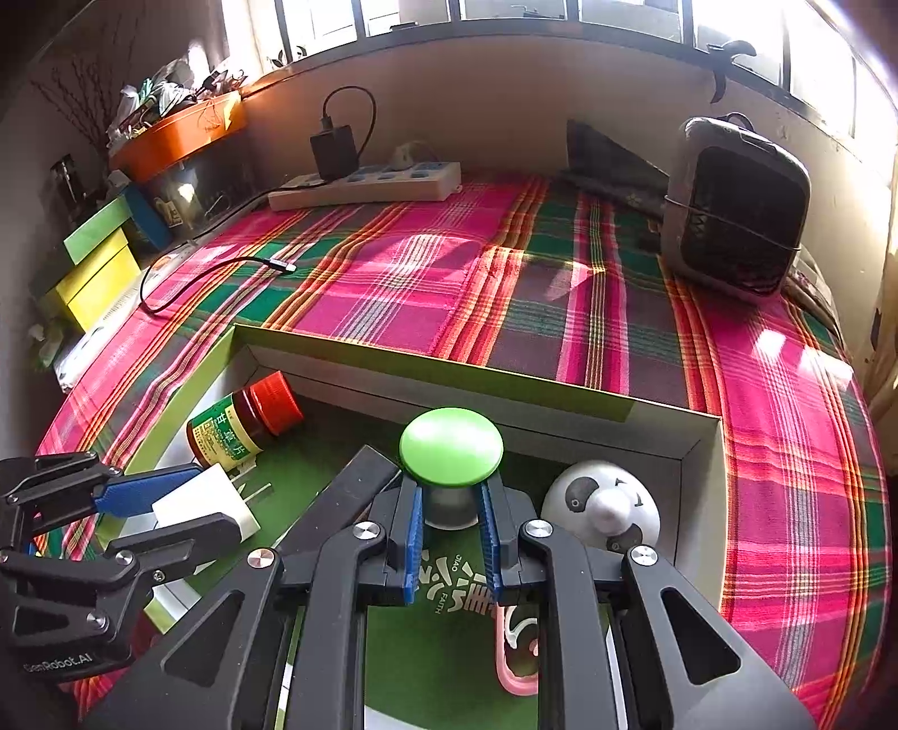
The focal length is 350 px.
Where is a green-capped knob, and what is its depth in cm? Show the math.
Pixel: (450, 447)
Edges: (399, 447), (503, 447)
Span in the image = 503 − 399 = 104 px
Real span ≈ 3.3 cm
Depth = focal length × real span ÷ span in the image = 350 × 3.3 ÷ 104 = 11.1 cm
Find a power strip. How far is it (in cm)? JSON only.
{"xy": [428, 181], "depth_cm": 31.9}
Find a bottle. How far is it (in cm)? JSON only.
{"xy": [247, 419], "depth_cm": 13.2}
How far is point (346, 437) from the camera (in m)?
0.155
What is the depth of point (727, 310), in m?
0.194
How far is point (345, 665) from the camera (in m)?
0.041
